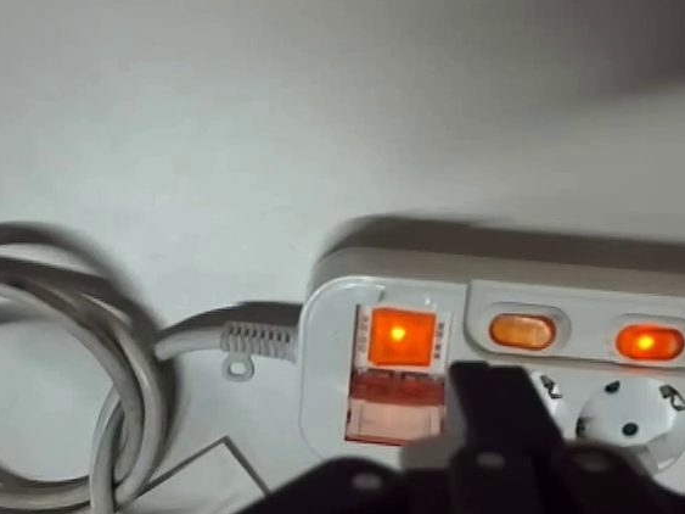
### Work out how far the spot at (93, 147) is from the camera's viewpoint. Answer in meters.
0.328m

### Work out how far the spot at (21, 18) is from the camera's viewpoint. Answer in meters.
0.317m

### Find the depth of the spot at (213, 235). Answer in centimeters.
33.5cm

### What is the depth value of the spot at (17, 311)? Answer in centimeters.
34.9cm

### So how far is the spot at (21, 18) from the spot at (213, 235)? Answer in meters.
0.100m

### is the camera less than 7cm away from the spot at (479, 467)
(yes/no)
no

